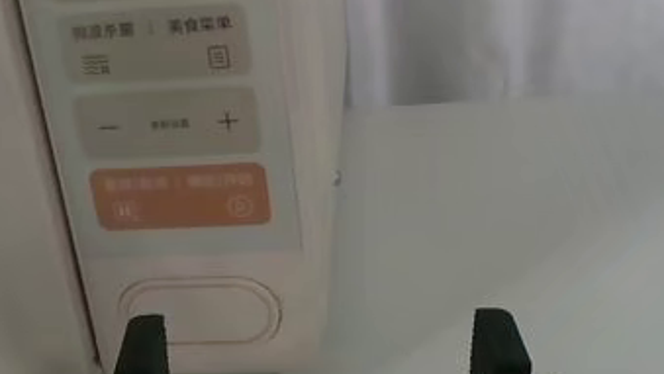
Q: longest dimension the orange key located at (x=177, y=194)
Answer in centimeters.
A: Roughly 5.8cm.
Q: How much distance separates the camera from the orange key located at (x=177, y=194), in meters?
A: 0.252m, roughly.
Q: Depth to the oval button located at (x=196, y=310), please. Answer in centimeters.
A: Roughly 26.9cm from the viewpoint.
